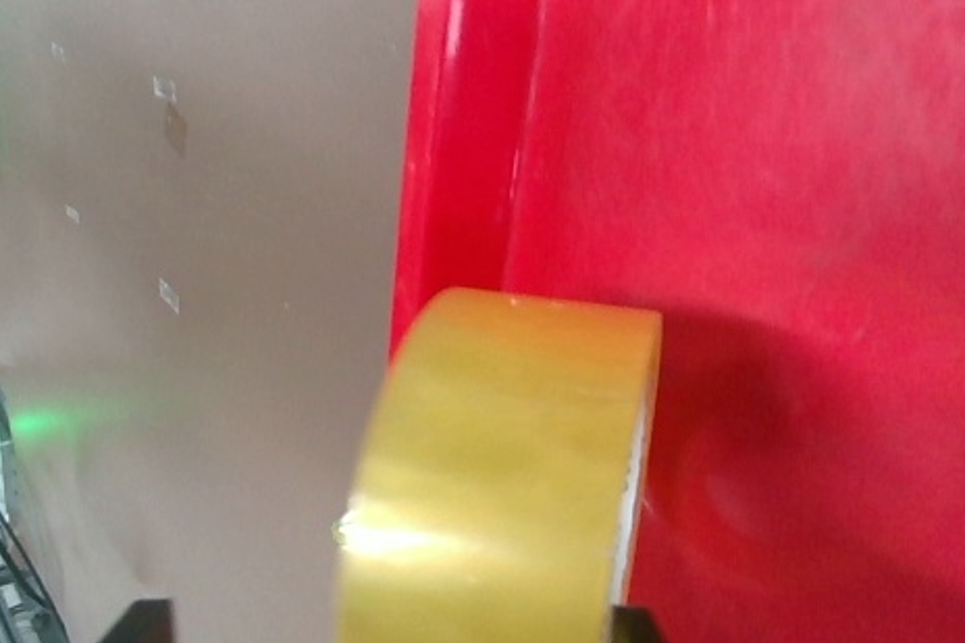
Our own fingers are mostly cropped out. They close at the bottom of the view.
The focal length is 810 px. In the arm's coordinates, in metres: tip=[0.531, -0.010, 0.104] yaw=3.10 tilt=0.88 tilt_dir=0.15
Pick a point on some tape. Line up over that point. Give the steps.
Tape: pixel (500, 523)
Spot straight below the gripper: (399, 629)
Error right in the picture ≈ 0.013 m
Error up in the picture ≈ 0.024 m
Picture right, in the arm's axes = (cos(yaw), sin(yaw)) = (cos(3.10), sin(3.10)) = (-0.999, 0.042)
Picture up, in the arm's axes = (-sin(yaw), cos(yaw)) = (-0.042, -0.999)
Move = error right * picture right + error up * picture up = 0.013 * (-0.999, 0.042) + 0.024 * (-0.042, -0.999) = (-0.014, -0.023) m
Goal = tip + move = (0.531, -0.010) + (-0.014, -0.023) = (0.517, -0.033) m
Length of the move = sqrt((-0.014)^2 + (-0.023)^2) = 0.027 m
Lined up before moving (within 0.02 m)? 0.027 >= 0.02, so no
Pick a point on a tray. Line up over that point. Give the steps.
Tray: pixel (820, 148)
Spot straight below the gripper: (399, 629)
Error right in the picture ≈ 0.029 m
Error up in the picture ≈ 0.093 m
Picture right, in the arm's axes = (cos(yaw), sin(yaw)) = (cos(3.10), sin(3.10)) = (-0.999, 0.042)
Picture up, in the arm's axes = (-sin(yaw), cos(yaw)) = (-0.042, -0.999)
Move = error right * picture right + error up * picture up = 0.029 * (-0.999, 0.042) + 0.093 * (-0.042, -0.999) = (-0.033, -0.092) m
Goal = tip + move = (0.531, -0.010) + (-0.033, -0.092) = (0.498, -0.102) m
Length of the move = sqrt((-0.033)^2 + (-0.092)^2) = 0.098 m
Lined up before moving (within 0.02 m)? 0.098 >= 0.02, so no
